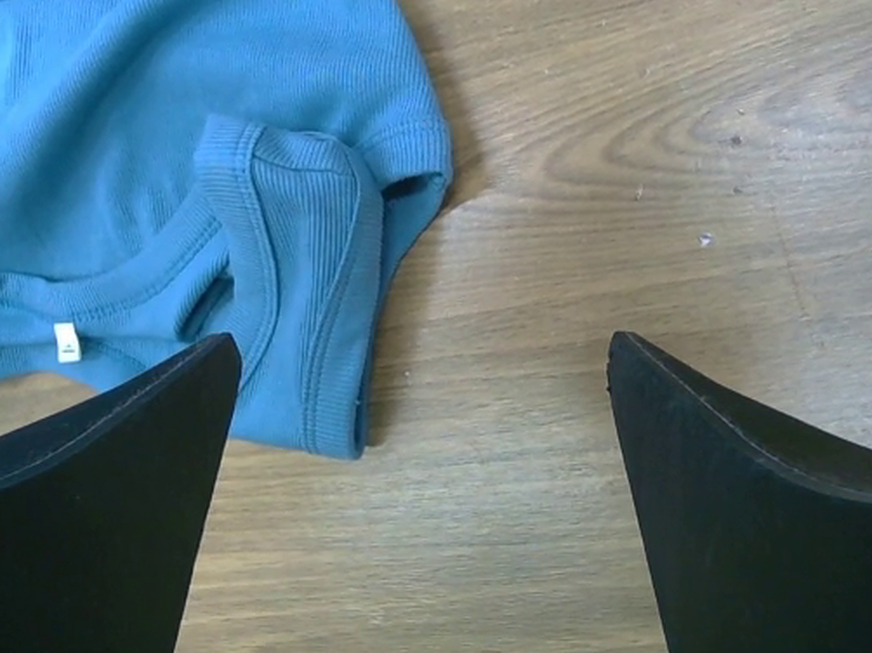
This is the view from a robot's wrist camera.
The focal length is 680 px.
If you covered the half of the photo that does show the part of the bright blue garment @ (167,129), which half would stay visible, right or left?
Right.

In standard image coordinates, is the x value of the bright blue garment @ (167,129) greater than half the image width?
No.

